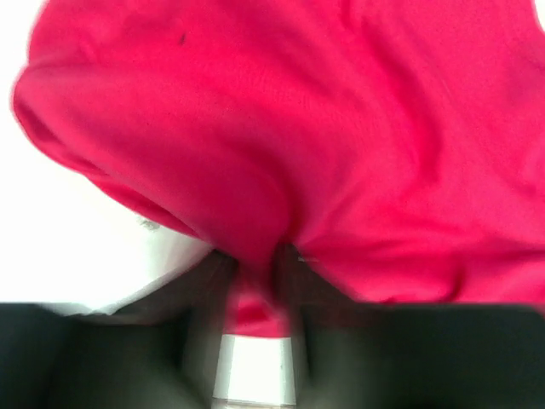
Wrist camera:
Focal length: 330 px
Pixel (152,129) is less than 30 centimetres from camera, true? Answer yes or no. Yes.
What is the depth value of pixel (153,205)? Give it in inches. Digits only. 6
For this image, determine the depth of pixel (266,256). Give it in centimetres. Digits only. 15
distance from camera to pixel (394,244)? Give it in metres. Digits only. 0.18
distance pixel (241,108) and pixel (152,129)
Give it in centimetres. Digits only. 4
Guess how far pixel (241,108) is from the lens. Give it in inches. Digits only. 6
